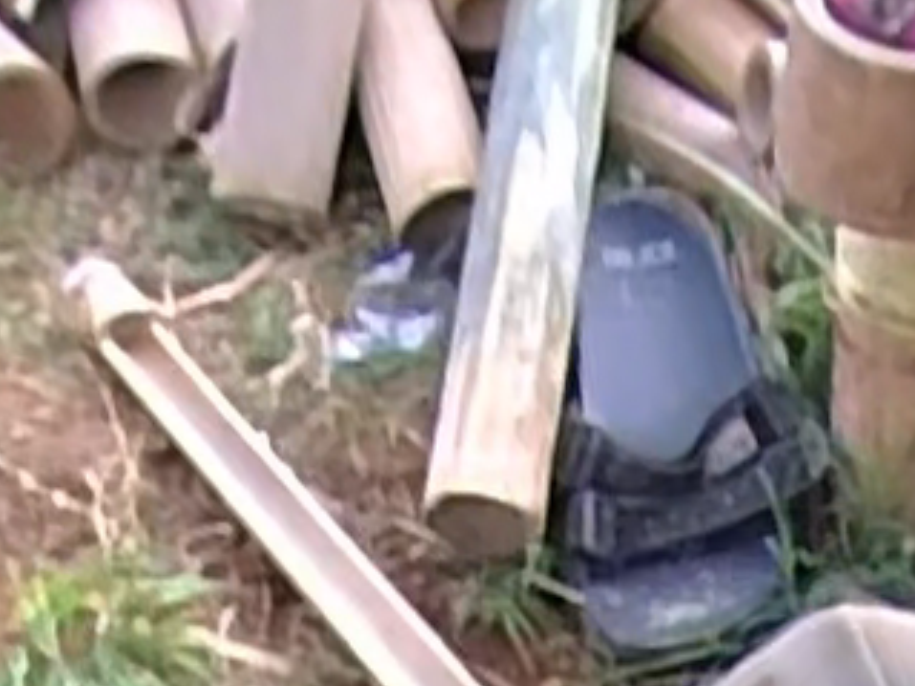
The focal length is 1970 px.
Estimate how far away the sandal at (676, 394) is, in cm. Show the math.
Endpoints: (688, 199), (635, 655)
Physical size ≈ 22.1 cm
Size in the image = sqrt((688 - 635)^2 + (655 - 199)^2) = 459 px
Distance from the camera = focal length * physical size / size in the image = 1970 * 22.1 / 459 = 94.9 cm
